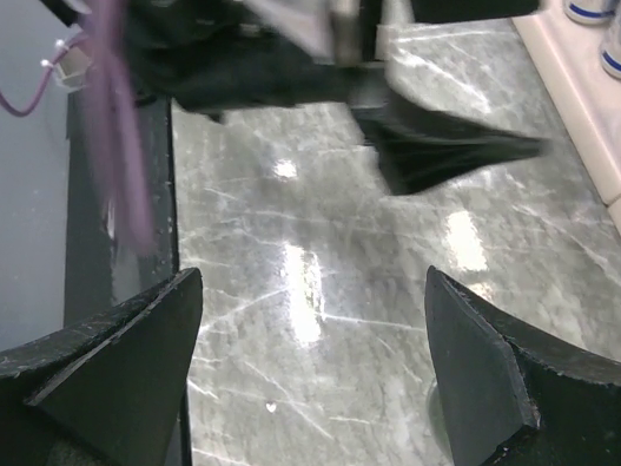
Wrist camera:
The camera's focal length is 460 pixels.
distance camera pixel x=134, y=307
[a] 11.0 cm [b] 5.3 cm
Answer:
a
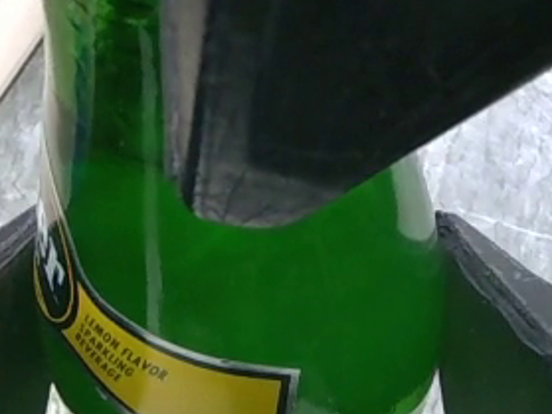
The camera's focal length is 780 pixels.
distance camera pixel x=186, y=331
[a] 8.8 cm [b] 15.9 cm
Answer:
a
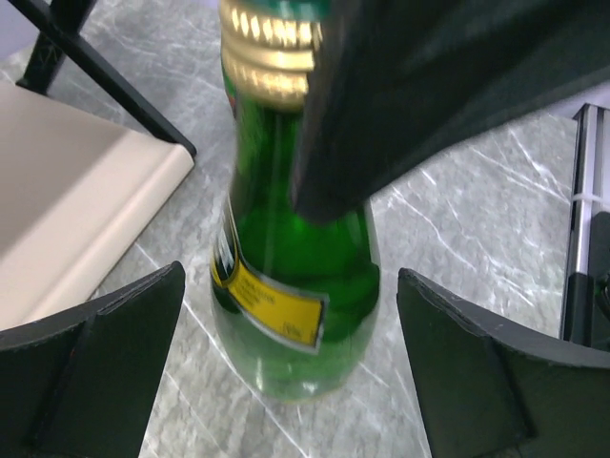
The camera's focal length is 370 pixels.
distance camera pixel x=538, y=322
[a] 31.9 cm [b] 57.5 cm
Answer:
a
